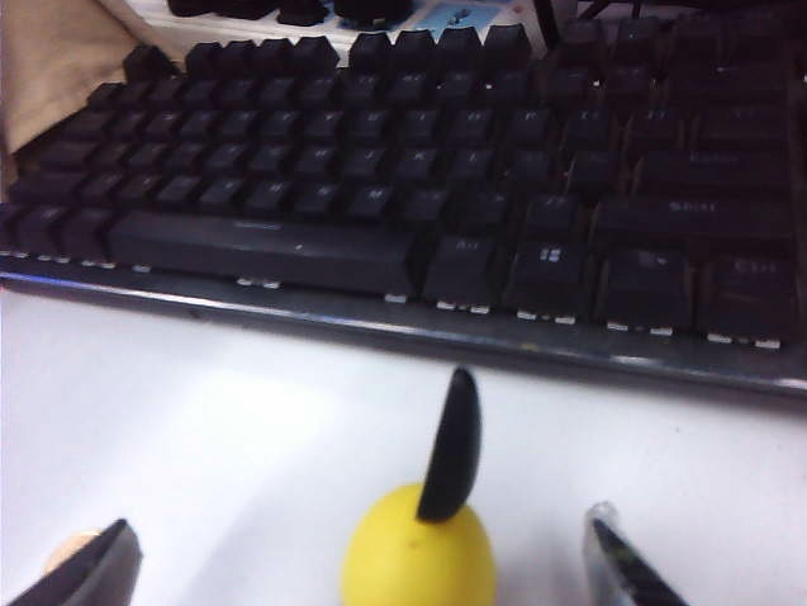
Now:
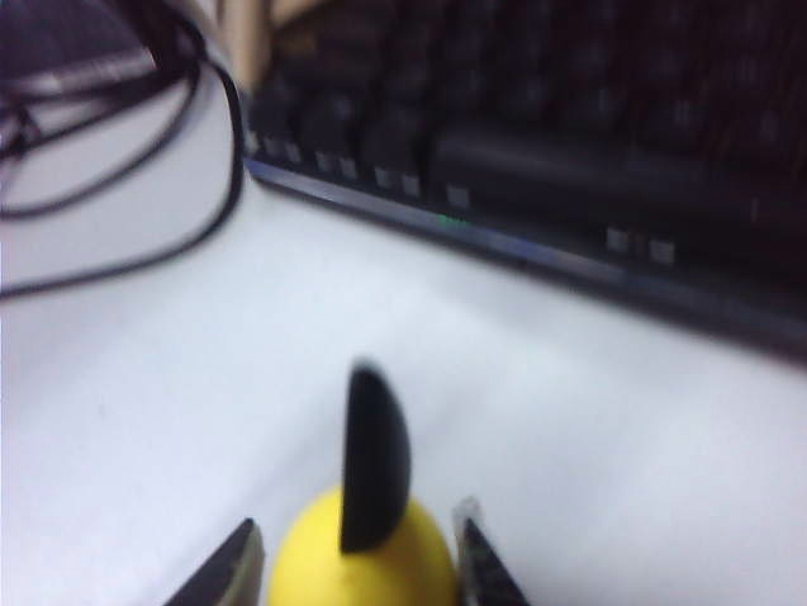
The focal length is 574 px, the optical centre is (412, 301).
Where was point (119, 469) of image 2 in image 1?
out of view
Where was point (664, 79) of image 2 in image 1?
[270, 166]
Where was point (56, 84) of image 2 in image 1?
out of view
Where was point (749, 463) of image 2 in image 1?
[338, 417]
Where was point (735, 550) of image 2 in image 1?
[319, 477]
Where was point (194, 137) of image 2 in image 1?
out of view
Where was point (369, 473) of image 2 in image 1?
on the gripper
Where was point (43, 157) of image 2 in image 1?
out of view
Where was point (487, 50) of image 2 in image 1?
[161, 157]
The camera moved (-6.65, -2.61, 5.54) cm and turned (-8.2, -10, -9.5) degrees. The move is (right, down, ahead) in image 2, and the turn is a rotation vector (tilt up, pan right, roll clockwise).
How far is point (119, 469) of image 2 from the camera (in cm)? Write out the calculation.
Same point in image 1: out of view, so can't triangulate
Depth ≈ 15.2 cm
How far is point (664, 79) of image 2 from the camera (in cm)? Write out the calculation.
Same point in image 1: (270, 166)
Lens distortion: small
Corrected for the turn = (270, 166) rotated by (8.2, 10, 9.5) degrees = (400, 66)
Shift in x = 400 - 664 = -264 px
Pixels from centre = 400 - 412 = -12 px
Depth = (focal length * move right - pixels from centre * move ahead) / shift = (574 * (-6.65) - (-12) * 5.54) / (-264) = (-3817.1 - (-66.48)) / (-264) = -3750.62 / (-264) = 14.2 cm
